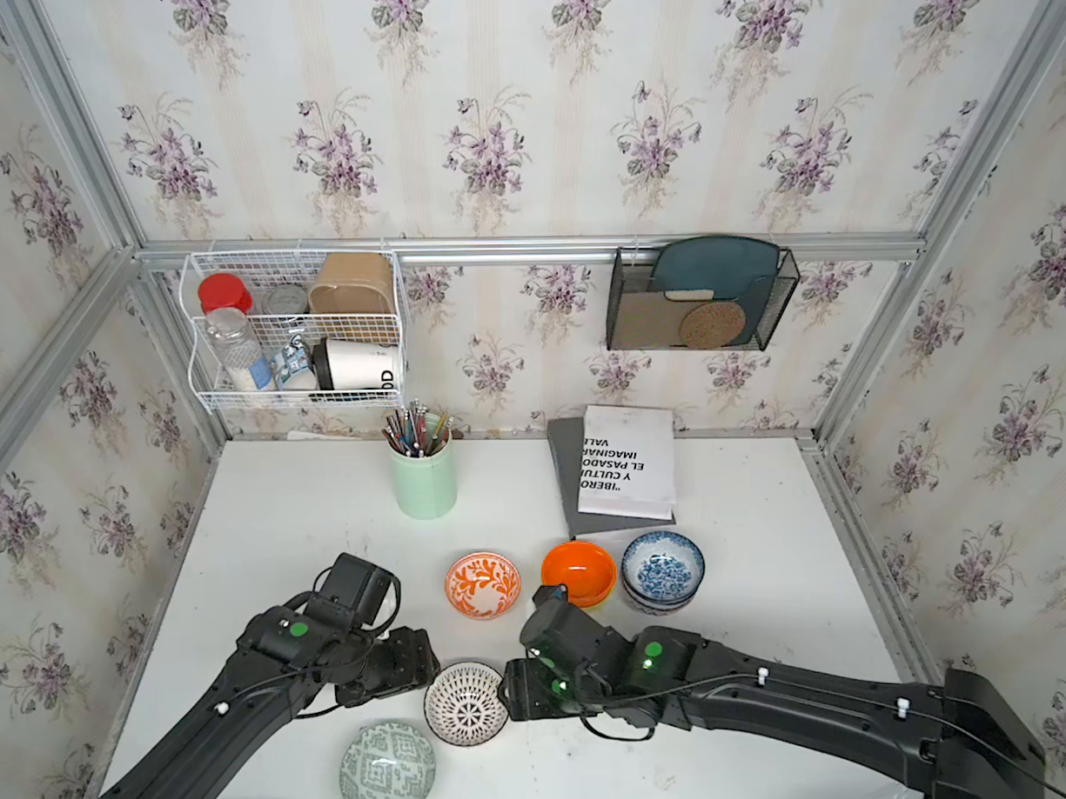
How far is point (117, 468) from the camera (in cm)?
95.9
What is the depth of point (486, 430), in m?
1.267
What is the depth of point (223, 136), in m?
0.861
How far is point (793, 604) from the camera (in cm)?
98.1
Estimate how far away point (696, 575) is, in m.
0.942
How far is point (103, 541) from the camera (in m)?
0.921
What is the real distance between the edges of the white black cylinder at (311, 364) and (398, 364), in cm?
12.4
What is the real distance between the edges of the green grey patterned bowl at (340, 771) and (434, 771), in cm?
11.8
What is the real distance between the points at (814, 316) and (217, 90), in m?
0.967
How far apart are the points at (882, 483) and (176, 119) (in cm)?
122.8
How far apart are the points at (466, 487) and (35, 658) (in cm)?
66.6
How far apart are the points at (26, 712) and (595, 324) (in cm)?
96.2
